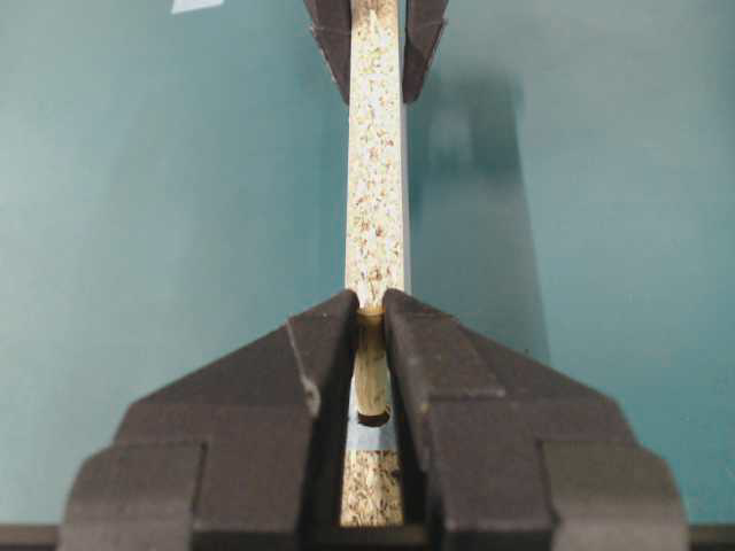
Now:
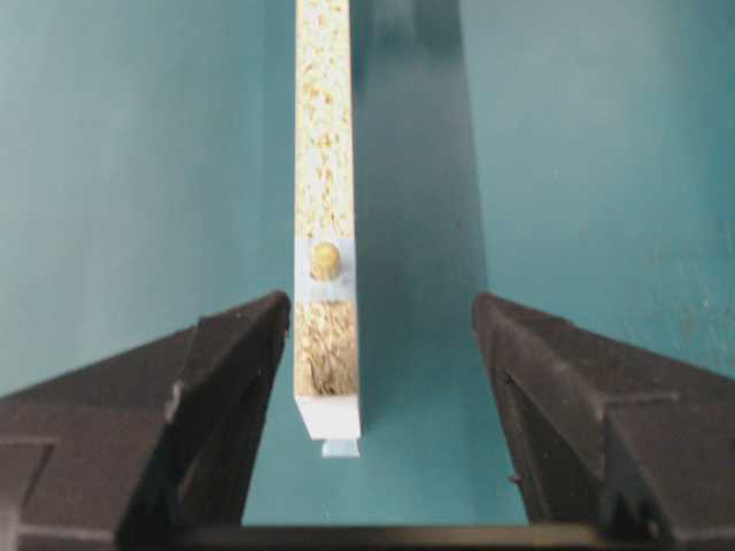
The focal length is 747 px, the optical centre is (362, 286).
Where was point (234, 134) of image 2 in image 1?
[289, 261]
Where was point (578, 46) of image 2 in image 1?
[641, 165]
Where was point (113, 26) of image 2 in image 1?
[177, 164]
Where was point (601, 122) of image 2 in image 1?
[671, 239]
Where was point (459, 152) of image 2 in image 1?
[520, 273]
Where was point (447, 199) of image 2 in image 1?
[508, 321]
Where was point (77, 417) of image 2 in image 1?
on the gripper
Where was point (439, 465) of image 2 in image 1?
out of view
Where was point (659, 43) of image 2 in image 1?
[728, 159]
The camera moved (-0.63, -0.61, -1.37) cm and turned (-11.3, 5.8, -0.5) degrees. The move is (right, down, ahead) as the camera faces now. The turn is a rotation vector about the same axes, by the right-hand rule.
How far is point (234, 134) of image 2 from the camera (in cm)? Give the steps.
Same point in image 1: (289, 261)
Lens distortion: small
With the camera's turn undone = (289, 261) rotated by (11.3, -5.8, 0.5) degrees = (209, 108)
Parallax in y = 108 - 134 = -26 px
Pixels from centre = 108 - 286 = -178 px
Depth = (focal length * move down - pixels from centre * move ahead) / parallax = (747 * (-0.61) - (-178) * (-1.37)) / (-26) = (-455.67 - 243.86) / (-26) = -699.53 / (-26) = 26.9 cm
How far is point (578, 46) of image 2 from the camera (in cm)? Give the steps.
Same point in image 1: (641, 165)
Lens distortion: small
With the camera's turn undone = (641, 165) rotated by (11.3, -5.8, 0.5) degrees = (571, 16)
Parallax in y = 16 - 46 = -30 px
Pixels from centre = 16 - 286 = -270 px
Depth = (focal length * move down - pixels from centre * move ahead) / parallax = (747 * (-0.61) - (-270) * (-1.37)) / (-30) = (-455.67 - 369.9) / (-30) = -825.57 / (-30) = 27.5 cm
